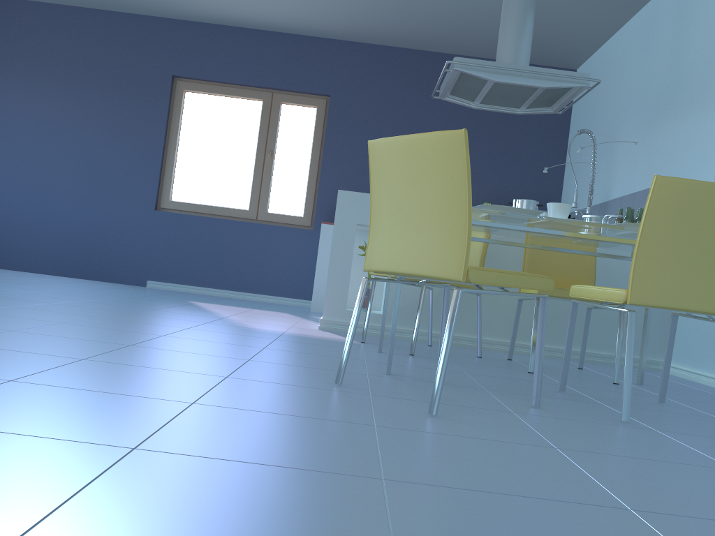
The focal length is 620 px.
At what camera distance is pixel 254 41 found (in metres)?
5.74

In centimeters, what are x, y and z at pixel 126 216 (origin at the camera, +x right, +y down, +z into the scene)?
(-213, -48, 570)

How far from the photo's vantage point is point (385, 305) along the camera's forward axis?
2711mm

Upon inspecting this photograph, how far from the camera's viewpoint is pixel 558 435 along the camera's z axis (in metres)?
1.44

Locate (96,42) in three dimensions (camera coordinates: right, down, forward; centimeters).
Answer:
(-242, -208, 573)

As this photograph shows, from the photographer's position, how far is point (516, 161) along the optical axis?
5737mm

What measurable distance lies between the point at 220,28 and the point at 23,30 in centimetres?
182

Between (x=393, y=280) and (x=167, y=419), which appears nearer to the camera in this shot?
(x=167, y=419)

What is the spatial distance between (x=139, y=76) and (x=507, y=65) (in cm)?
366

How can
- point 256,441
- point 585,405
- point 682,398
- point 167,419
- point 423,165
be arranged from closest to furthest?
point 256,441
point 167,419
point 423,165
point 585,405
point 682,398

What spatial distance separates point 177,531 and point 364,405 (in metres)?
0.86

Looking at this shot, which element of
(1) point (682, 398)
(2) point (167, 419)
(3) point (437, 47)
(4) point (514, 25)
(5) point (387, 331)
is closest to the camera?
(2) point (167, 419)

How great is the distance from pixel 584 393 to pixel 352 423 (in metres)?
1.24

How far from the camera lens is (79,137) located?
571 centimetres

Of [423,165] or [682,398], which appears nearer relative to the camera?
[423,165]

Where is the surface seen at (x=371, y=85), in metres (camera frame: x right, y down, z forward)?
(0.13, -1.69, 5.74)

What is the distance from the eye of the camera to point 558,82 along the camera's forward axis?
3560 mm

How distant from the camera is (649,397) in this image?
2.34 metres

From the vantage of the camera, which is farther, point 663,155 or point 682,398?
point 663,155

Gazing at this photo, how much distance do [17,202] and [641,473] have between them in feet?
19.3

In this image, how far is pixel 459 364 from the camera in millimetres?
2636

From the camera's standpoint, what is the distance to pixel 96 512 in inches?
28.0

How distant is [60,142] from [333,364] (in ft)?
15.3
